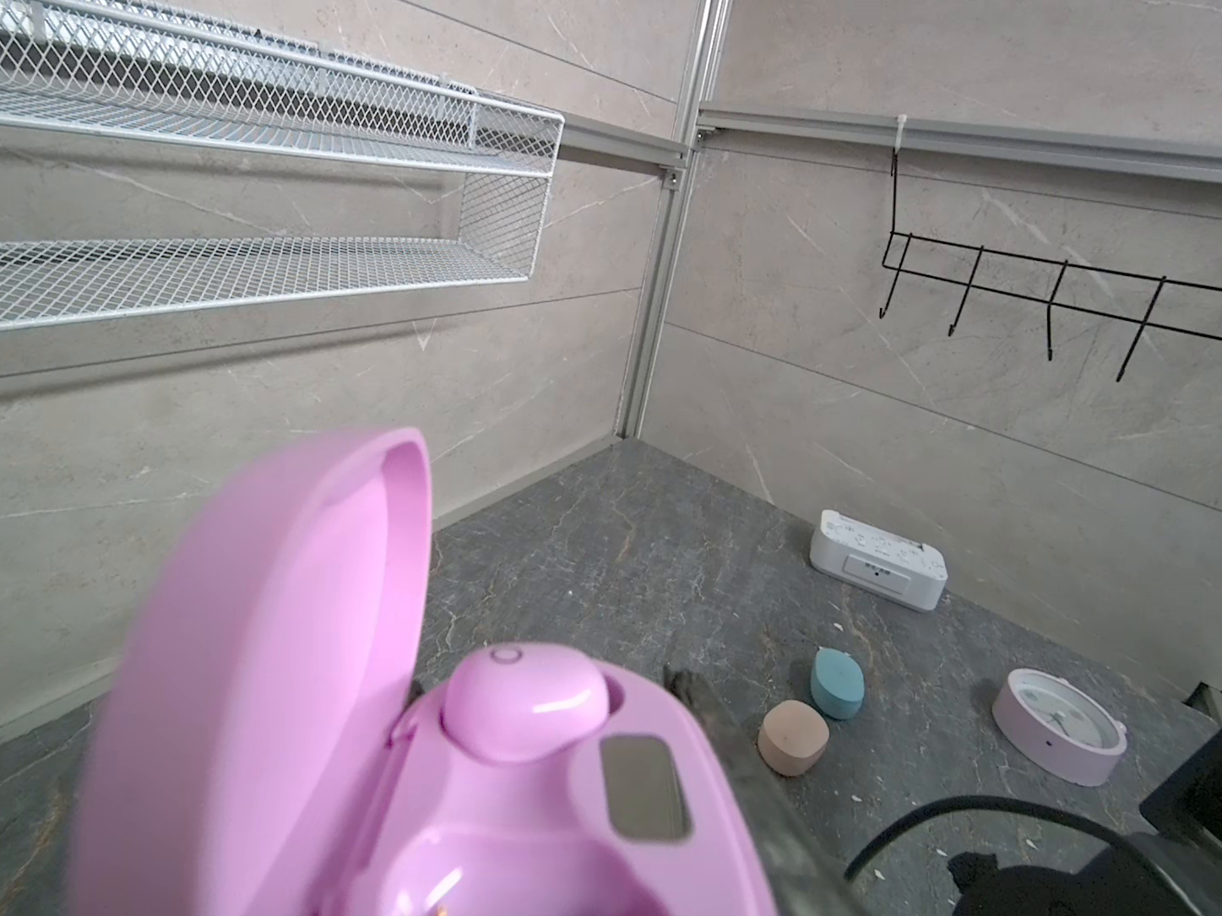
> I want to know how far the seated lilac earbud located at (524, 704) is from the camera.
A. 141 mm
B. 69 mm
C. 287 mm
B.
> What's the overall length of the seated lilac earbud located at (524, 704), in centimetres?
2.1 cm
